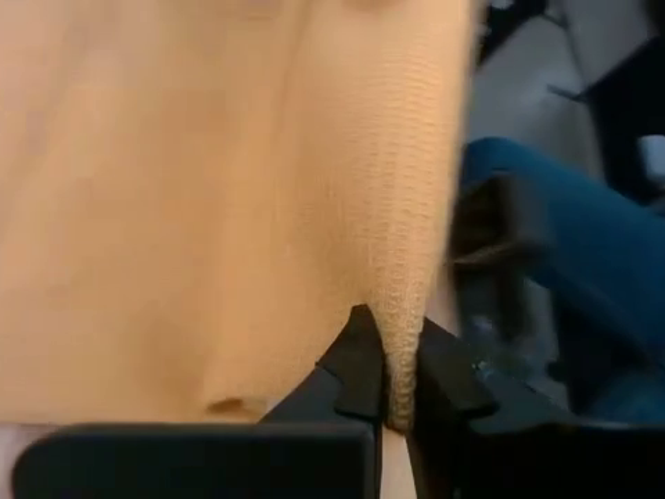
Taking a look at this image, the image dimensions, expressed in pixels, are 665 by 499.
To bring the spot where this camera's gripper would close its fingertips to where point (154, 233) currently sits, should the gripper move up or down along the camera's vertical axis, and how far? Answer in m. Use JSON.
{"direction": "up", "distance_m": 0.026}

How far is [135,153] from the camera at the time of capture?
0.637 feet

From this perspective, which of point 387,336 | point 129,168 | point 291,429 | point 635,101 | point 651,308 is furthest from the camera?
point 635,101

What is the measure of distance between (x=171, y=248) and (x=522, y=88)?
82.80 inches

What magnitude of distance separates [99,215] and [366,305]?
0.427ft

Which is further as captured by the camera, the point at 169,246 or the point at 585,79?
the point at 585,79

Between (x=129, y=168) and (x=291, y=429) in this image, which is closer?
(x=291, y=429)

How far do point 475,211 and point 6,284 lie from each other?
207 mm

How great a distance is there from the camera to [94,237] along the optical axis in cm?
17.6

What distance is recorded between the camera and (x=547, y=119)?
1934 millimetres

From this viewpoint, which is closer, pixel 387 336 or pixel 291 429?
pixel 291 429

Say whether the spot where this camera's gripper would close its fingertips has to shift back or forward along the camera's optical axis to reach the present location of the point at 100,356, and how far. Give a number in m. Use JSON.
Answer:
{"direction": "forward", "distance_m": 0.053}

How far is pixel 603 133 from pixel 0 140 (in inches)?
91.28

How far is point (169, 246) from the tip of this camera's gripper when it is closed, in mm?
109

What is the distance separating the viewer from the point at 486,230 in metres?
0.227

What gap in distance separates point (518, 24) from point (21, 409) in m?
0.647

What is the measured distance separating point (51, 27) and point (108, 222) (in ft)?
0.324

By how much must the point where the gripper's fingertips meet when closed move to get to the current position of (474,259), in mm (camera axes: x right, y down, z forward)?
(63, -15, 125)

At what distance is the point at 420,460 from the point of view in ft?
0.259

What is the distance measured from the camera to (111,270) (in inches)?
6.85

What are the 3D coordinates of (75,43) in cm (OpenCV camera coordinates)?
(-11.6, -9.3, 20.4)

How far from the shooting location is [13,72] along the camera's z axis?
7.38 inches

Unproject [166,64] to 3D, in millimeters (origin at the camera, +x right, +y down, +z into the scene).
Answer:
(-79, -88, 215)

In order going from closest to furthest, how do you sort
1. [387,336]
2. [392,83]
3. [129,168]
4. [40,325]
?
[387,336] < [392,83] < [40,325] < [129,168]

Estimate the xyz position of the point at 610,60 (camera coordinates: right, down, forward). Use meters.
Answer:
(1.558, -1.060, 2.473)

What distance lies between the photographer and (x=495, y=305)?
0.750ft

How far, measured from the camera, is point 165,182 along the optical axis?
193mm
